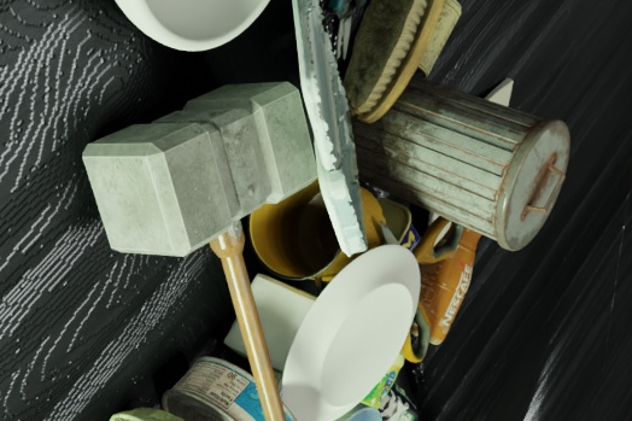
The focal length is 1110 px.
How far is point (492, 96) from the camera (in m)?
1.32
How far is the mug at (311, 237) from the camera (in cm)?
101.3
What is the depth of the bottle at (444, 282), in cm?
121.2
